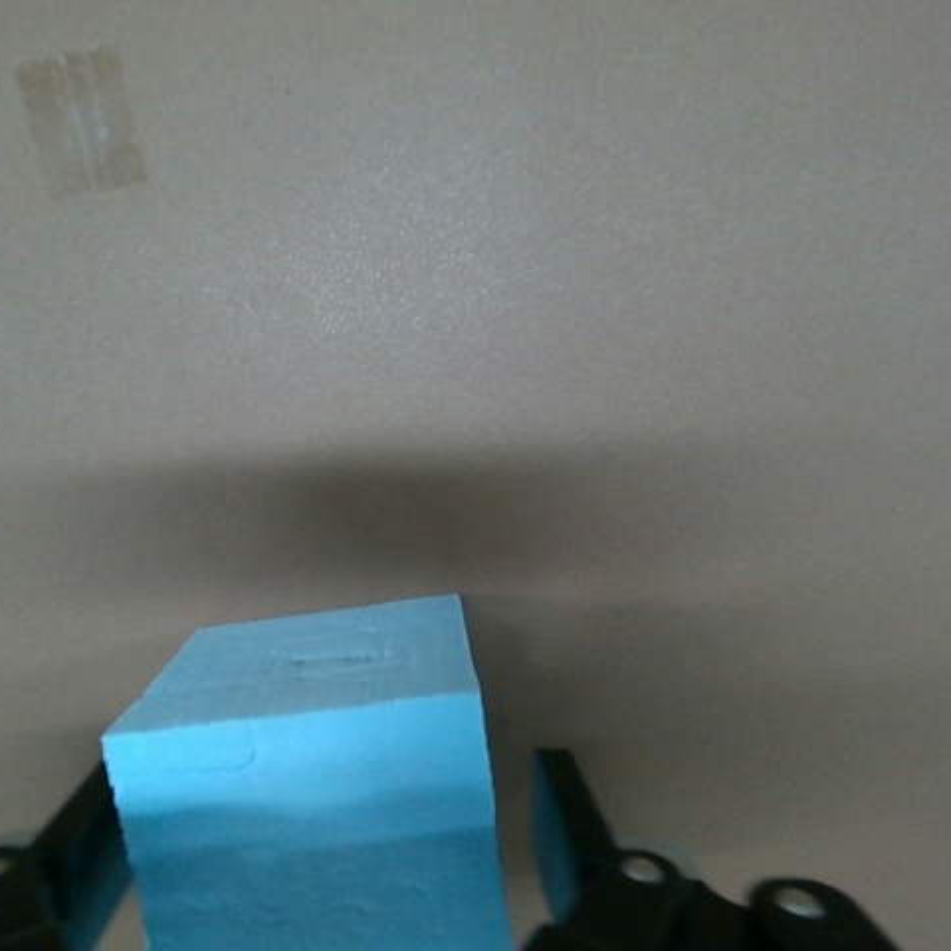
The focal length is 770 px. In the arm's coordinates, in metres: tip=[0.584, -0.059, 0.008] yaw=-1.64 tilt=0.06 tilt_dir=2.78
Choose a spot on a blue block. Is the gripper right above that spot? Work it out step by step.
Blue block: at (298, 771)
Where the gripper would land: (342, 774)
Error right in the image ≈ -0.002 m
Error up in the image ≈ 0.028 m
Image right, in the arm's axes = (cos(yaw), sin(yaw)) = (cos(-1.64), sin(-1.64)) = (-0.069, -0.998)
Image up, in the arm's axes = (-sin(yaw), cos(yaw)) = (0.998, -0.069)
Move = error right * image right + error up * image up = -0.002 * (-0.069, -0.998) + 0.028 * (0.998, -0.069) = (0.028, 0.000) m
New position = tip + move = (0.584, -0.059) + (0.028, 0.000) = (0.612, -0.059) m
Length of the move = sqrt(0.028^2 + 0.000^2) = 0.028 m
Lined up (within 0.02 m)? 0.028 >= 0.02, so no
